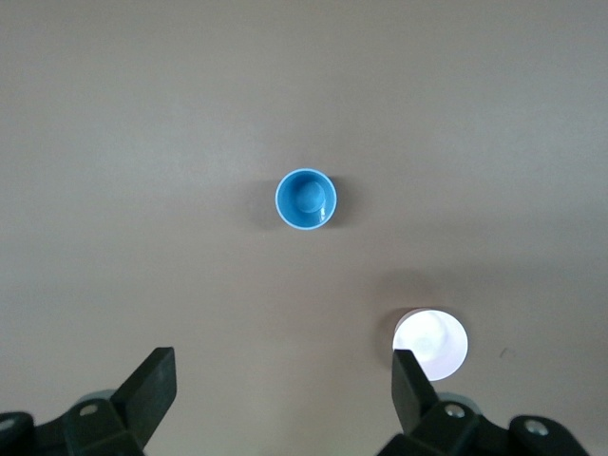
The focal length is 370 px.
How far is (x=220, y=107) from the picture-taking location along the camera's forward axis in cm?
59.0

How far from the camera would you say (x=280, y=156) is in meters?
0.60

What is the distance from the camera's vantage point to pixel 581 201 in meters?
0.59

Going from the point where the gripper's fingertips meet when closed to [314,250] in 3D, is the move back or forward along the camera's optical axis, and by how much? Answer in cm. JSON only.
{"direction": "forward", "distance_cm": 44.9}

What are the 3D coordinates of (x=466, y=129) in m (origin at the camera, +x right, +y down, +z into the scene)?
(0.253, -0.162, 0.579)

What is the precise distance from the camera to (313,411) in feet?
2.13

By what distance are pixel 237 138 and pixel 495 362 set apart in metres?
0.57

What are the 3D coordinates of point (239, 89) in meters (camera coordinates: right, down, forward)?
(-0.107, -0.227, 0.585)

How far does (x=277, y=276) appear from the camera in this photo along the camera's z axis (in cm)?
62.1

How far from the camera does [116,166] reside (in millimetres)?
609

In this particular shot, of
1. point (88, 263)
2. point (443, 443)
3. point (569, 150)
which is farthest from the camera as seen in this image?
point (88, 263)

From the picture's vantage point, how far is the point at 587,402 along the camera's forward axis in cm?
62.7

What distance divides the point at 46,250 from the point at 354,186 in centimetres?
54.0

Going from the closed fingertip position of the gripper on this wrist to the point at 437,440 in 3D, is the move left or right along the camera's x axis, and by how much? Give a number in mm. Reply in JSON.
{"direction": "right", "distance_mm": 44}

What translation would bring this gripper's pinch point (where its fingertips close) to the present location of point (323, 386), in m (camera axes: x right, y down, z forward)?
(0.039, 0.207, 0.478)

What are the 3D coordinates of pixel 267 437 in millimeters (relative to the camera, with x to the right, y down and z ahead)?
(-71, 370, 659)

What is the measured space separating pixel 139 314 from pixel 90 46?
17.71 inches

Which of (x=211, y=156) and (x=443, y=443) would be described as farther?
(x=211, y=156)

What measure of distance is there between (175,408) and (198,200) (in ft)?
1.24

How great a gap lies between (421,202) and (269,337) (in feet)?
1.12

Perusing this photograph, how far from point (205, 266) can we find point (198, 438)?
12.63 inches

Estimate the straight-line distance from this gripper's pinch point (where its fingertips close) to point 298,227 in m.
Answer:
0.38

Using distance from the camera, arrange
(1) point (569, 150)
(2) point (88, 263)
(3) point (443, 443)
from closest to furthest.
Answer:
(3) point (443, 443), (1) point (569, 150), (2) point (88, 263)

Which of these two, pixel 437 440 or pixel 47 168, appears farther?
pixel 47 168

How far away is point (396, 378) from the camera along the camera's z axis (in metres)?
0.14

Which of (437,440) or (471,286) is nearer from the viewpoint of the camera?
(437,440)

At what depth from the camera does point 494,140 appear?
0.58m
